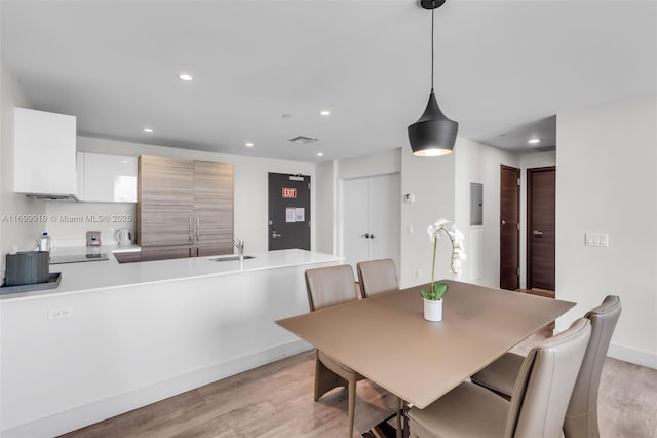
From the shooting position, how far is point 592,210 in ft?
9.60

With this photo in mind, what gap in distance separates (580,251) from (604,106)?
139 centimetres

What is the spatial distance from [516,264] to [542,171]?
1598 millimetres

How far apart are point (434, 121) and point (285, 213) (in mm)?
4646

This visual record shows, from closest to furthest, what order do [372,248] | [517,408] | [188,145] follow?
[517,408]
[188,145]
[372,248]

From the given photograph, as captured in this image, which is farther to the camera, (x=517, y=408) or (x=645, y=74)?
(x=645, y=74)

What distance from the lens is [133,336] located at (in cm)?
208

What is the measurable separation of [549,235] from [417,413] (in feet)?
15.9

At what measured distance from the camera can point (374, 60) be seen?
204 cm

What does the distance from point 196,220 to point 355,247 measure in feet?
9.44

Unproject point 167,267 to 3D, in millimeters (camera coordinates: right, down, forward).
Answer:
(-1370, 416, 2584)

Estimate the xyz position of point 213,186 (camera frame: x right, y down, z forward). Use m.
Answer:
(-1.72, -0.48, 4.52)

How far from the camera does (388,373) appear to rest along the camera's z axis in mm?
1120

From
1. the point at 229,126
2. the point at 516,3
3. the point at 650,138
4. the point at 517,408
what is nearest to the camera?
the point at 517,408

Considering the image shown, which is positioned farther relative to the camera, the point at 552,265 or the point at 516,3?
the point at 552,265

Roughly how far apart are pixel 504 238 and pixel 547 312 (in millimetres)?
3428

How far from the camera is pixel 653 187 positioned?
2604mm

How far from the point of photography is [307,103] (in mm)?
2850

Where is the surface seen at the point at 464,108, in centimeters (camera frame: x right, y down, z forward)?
(133, -108, 296)

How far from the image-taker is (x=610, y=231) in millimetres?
2828

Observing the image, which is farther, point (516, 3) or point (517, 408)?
point (516, 3)

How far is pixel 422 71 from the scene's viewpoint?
7.22ft

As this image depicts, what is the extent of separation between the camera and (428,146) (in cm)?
166
